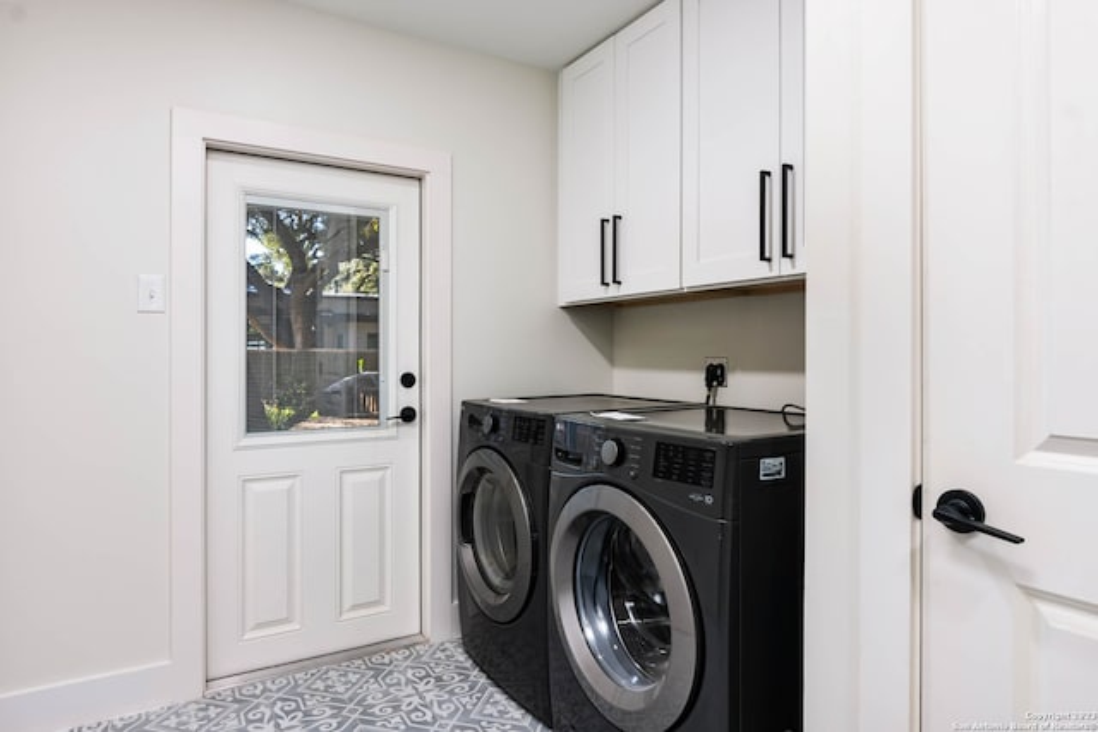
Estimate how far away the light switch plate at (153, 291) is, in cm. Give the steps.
Edges: (151, 273), (151, 313)
True size ≈ 12.4 cm
Apparent size = 313 - 273 = 40 px
Focal length ≈ 640 px
Distance from the camera = focal length × true size / apparent size = 640 × 12.4 / 40 = 198.4 cm
